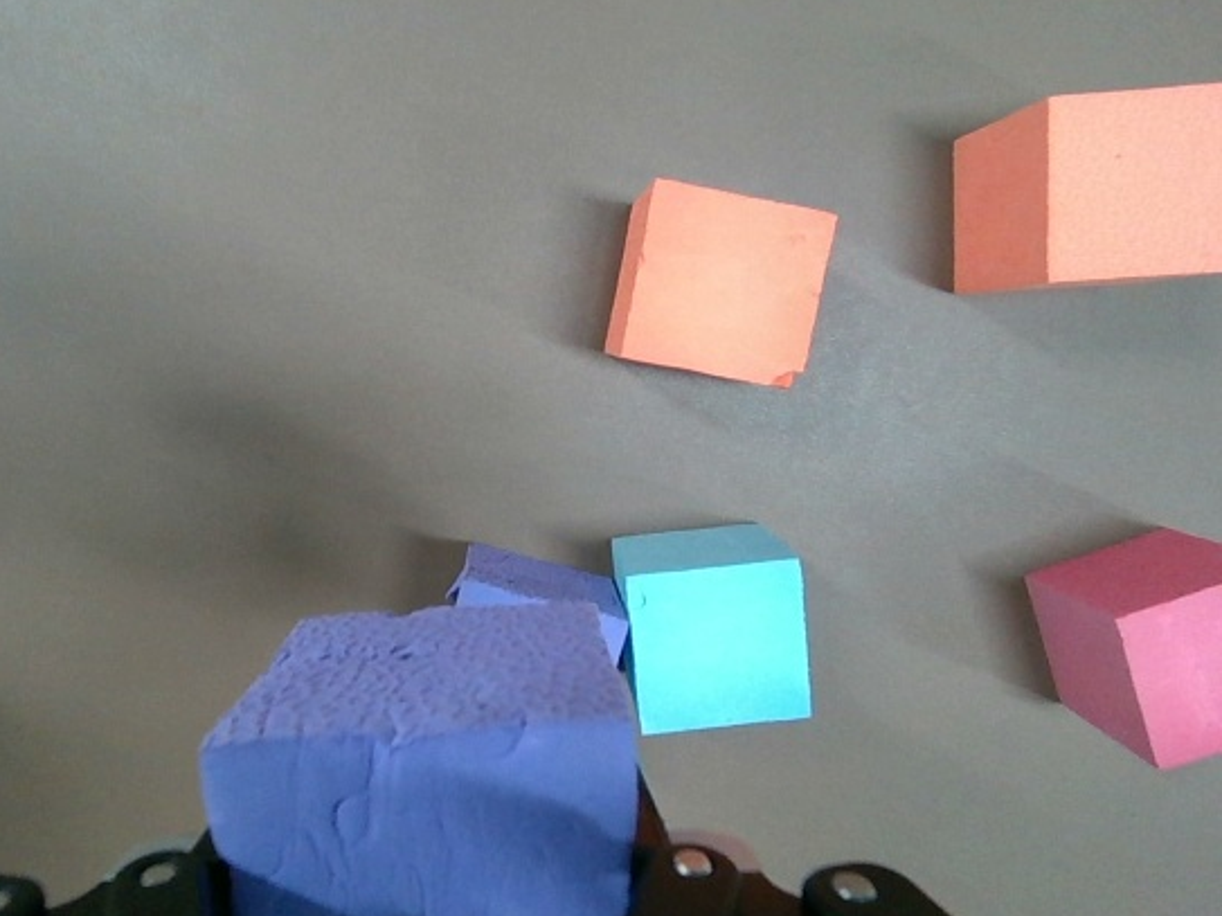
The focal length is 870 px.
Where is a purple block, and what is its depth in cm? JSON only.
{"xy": [424, 770], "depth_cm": 11.8}
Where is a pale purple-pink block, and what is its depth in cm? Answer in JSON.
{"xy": [1128, 613], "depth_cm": 29.4}
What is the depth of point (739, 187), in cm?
33.7
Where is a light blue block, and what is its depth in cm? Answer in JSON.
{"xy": [714, 602], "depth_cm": 30.0}
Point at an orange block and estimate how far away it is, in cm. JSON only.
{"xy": [1090, 187], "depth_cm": 27.6}
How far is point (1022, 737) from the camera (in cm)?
36.1
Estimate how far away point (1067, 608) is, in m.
0.326
